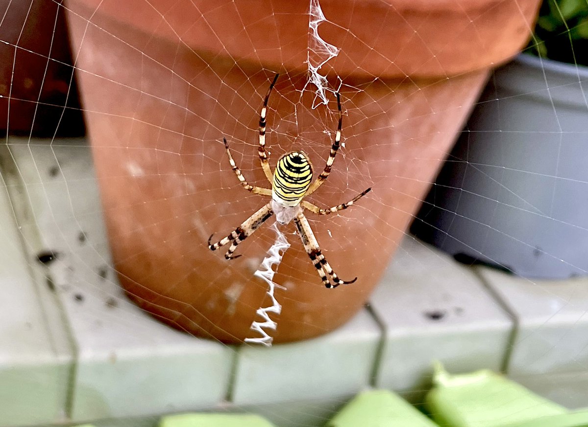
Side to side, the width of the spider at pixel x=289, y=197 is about 1.6 in.
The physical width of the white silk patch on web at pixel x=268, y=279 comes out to 0.3 in.
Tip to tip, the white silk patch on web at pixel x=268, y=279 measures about 1.1 in.
